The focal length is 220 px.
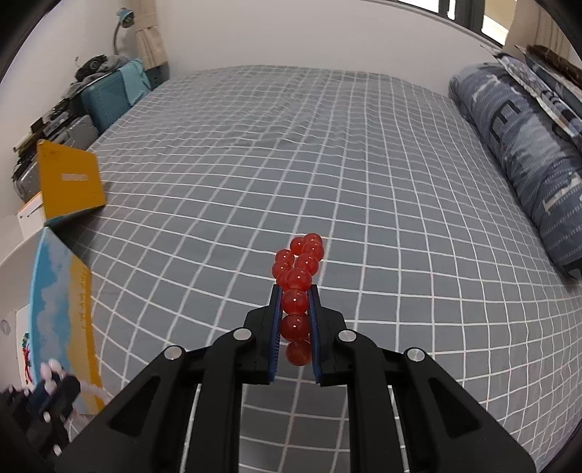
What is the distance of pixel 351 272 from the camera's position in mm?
266

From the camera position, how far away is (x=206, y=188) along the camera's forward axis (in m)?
0.364

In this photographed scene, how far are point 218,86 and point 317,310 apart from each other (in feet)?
3.034

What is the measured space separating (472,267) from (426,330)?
5.65 inches

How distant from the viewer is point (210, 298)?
0.239m

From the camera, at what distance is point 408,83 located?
0.693 m

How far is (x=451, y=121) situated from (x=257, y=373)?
89.2 cm

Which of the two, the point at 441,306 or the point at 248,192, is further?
the point at 248,192

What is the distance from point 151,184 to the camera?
1.235 ft

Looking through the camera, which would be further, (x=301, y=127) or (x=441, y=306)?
(x=301, y=127)

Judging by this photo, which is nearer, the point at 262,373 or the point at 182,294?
the point at 262,373

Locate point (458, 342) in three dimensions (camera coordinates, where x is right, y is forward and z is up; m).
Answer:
(0.197, 0.198, -0.128)

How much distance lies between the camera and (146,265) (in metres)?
0.261

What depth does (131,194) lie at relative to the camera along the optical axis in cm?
36.0

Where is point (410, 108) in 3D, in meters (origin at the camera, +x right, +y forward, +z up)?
(0.386, 0.602, 0.440)

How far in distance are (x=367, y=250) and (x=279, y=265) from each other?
0.195 meters

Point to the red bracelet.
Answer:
(296,277)

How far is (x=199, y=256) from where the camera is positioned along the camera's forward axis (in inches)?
10.84
